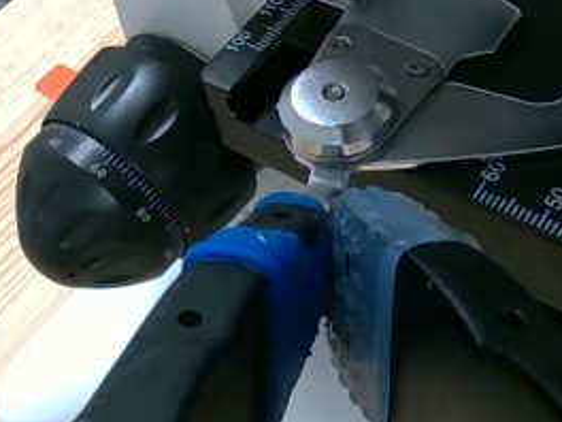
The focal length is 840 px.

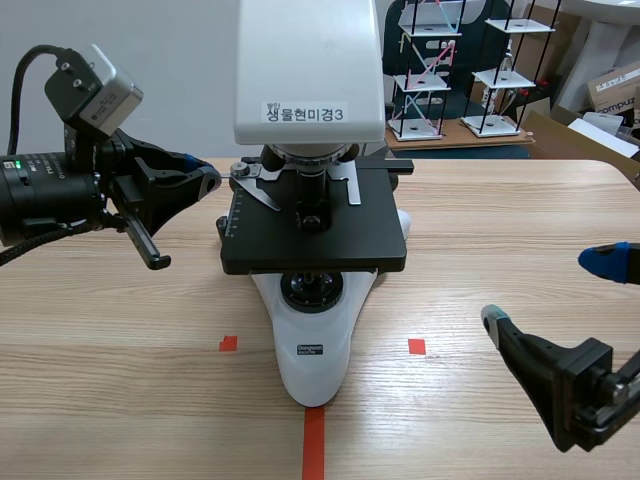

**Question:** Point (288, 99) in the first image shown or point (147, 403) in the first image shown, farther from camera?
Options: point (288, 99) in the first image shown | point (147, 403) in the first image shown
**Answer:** point (288, 99) in the first image shown

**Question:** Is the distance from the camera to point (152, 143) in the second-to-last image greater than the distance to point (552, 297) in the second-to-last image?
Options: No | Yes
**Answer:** Yes

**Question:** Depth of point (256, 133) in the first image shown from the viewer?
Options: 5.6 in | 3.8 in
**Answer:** 5.6 in

